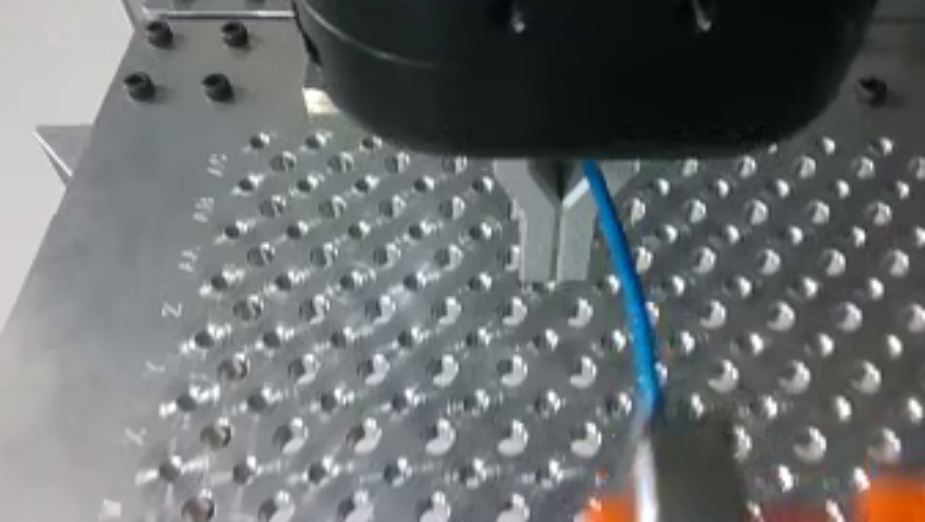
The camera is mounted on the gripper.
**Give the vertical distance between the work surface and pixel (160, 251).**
0.000 m

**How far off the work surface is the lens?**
0.215 m

